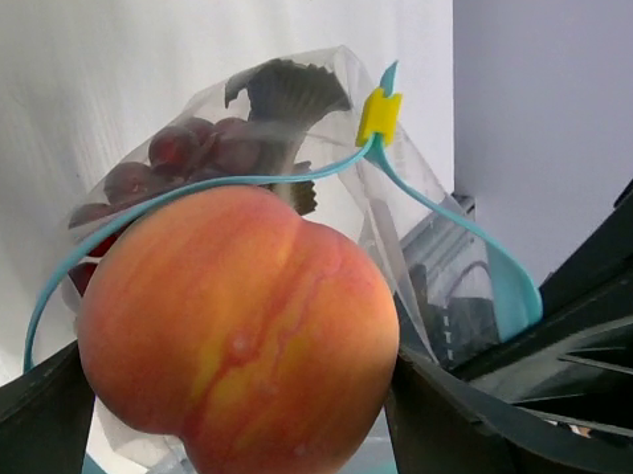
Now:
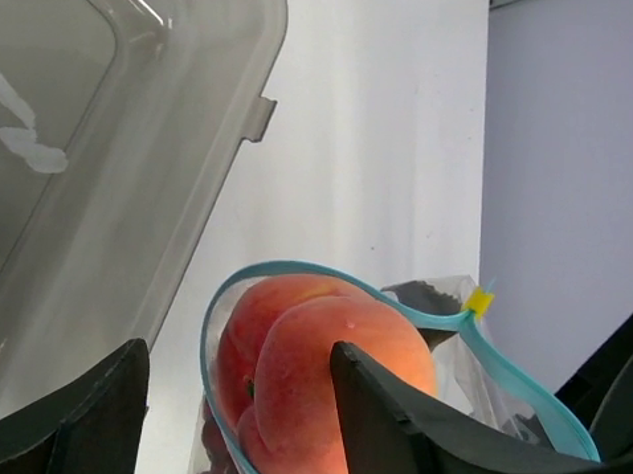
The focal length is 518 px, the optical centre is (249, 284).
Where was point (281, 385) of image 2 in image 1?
moved
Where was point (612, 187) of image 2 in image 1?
out of view
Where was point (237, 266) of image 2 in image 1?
[102, 61]
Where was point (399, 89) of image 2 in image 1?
out of view
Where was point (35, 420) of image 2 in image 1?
on the gripper
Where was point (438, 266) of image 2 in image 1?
[403, 14]
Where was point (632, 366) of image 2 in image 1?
moved
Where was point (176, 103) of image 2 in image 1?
out of view
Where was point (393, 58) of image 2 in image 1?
out of view
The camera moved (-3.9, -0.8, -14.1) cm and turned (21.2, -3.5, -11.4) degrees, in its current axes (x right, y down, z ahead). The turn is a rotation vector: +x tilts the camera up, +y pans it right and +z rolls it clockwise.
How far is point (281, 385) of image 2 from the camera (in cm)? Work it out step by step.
Match in image 1: it moved, so can't triangulate
Estimated depth: about 15.4 cm
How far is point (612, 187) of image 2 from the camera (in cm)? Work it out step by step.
Match in image 1: out of view, so can't triangulate
Estimated depth: about 76.5 cm
